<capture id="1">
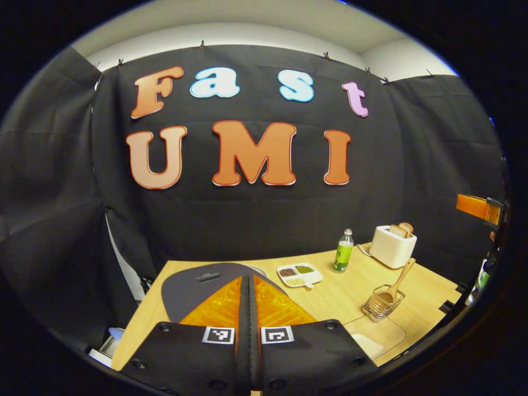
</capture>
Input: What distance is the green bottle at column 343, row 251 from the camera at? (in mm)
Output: 596 millimetres
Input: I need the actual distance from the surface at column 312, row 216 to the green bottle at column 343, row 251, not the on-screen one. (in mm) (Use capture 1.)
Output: 278 millimetres
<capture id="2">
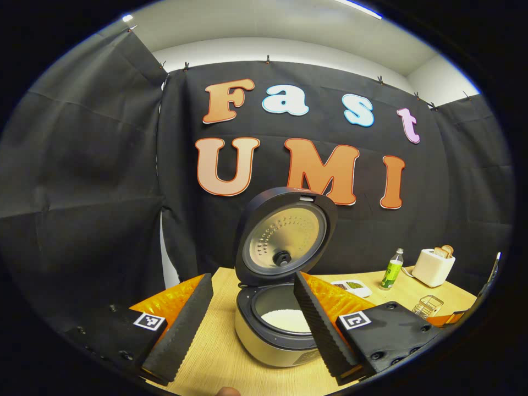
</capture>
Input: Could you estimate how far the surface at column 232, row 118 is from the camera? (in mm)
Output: 775 millimetres
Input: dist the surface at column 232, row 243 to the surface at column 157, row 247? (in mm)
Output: 410 millimetres
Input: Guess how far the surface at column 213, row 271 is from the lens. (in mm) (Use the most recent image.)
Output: 887 millimetres
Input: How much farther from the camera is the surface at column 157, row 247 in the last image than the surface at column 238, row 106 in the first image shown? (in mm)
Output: 106 millimetres
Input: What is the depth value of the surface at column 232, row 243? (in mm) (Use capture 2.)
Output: 832 millimetres
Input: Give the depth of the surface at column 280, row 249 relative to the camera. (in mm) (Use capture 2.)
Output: 365 millimetres
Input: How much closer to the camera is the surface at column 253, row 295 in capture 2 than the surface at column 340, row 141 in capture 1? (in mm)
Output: 462 millimetres
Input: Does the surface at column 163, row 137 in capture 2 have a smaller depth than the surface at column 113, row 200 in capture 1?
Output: no
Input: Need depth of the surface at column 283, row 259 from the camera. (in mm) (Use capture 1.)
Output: 769 millimetres
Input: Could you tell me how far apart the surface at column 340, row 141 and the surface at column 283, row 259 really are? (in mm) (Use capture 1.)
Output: 708 millimetres
